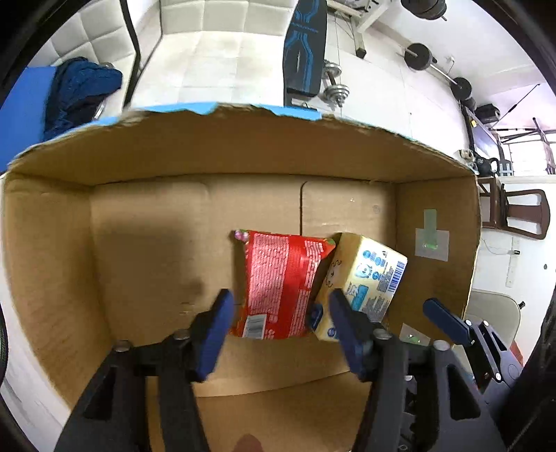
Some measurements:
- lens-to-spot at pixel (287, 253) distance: 6 inches
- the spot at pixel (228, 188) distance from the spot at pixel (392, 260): 5 inches
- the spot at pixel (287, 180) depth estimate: 6 inches
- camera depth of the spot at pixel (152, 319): 5 inches
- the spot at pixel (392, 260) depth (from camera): 6 inches
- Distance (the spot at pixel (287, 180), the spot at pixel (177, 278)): 4 inches
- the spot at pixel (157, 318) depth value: 5 inches
